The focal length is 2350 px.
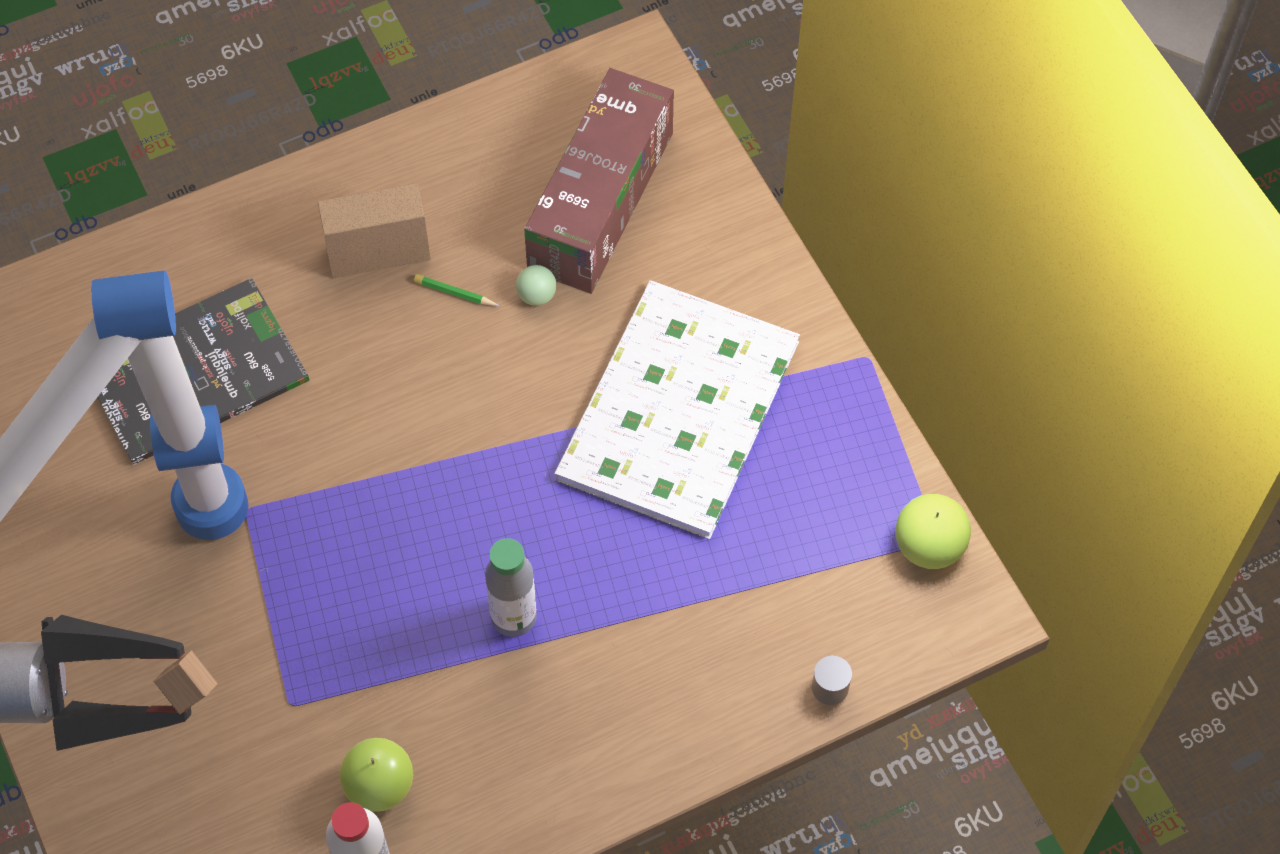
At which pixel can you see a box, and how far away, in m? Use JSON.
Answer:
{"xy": [374, 230], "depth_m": 2.283}

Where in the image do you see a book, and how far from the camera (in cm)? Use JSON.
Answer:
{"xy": [678, 409], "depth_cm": 225.4}

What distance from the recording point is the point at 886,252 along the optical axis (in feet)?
8.917

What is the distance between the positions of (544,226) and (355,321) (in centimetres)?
21.2

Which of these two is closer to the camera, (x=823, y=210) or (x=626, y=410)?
(x=626, y=410)

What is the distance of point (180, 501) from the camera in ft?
7.164

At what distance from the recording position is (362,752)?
2.048 m

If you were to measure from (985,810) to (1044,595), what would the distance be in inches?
17.89

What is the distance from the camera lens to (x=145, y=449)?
2.239 metres

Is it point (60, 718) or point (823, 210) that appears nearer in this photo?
point (60, 718)

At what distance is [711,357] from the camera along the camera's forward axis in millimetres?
2281

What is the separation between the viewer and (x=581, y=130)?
2332mm

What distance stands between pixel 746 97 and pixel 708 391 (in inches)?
54.28

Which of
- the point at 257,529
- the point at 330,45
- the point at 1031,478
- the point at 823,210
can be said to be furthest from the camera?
the point at 330,45

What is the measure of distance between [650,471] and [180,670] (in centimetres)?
55.4

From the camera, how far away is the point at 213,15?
3626 millimetres

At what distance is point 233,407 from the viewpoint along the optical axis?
2.261 m

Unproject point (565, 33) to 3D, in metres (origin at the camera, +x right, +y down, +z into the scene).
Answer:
(-0.115, -0.605, 3.613)

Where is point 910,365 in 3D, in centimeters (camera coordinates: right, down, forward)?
(32.2, -7.3, 279.8)
